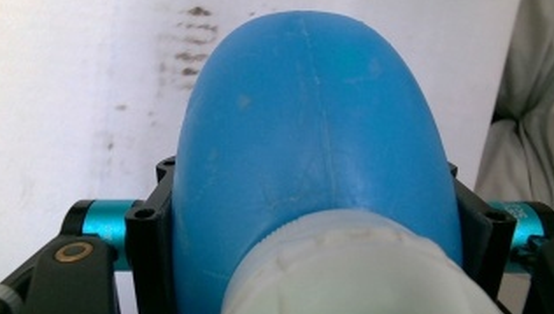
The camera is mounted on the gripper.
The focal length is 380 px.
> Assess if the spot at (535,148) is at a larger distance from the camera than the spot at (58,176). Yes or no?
Yes
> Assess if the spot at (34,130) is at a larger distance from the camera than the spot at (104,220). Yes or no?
Yes
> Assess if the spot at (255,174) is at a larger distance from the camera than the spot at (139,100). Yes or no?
No
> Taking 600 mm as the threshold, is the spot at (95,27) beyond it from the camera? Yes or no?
No
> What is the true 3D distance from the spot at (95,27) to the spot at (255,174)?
Somewhere around 271 mm.
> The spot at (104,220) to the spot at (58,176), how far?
I'd say 254 mm.
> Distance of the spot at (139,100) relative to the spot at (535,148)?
My estimate is 430 mm.
